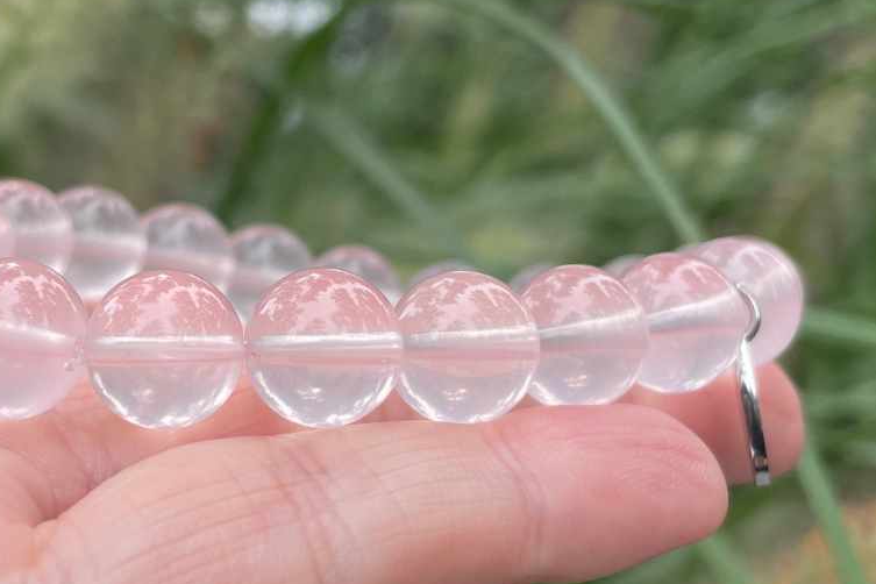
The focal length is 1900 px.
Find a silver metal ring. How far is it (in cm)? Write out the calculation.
Position in the image: (753, 391)
Edges: (742, 284), (759, 483)
Size in the image = sqrt((759 - 742)**2 + (483 - 284)**2) = 200 px
Real size ~ 1.5 cm
Depth = focal length * real size / size in the image = 1900 * 1.5 / 200 = 14.2 cm
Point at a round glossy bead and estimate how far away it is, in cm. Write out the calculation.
Position in the image: (323, 347)
Edges: (319, 427), (328, 268)
Size in the image = sqrt((328 - 319)**2 + (427 - 268)**2) = 159 px
Real size ~ 1.2 cm
Depth = focal length * real size / size in the image = 1900 * 1.2 / 159 = 14.3 cm
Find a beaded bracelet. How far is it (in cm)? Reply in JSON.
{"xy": [276, 314], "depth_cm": 13.8}
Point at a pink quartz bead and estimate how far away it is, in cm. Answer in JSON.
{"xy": [7, 339], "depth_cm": 13.6}
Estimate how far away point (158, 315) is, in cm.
13.7
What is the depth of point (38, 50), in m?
0.166
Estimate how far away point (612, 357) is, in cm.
14.3
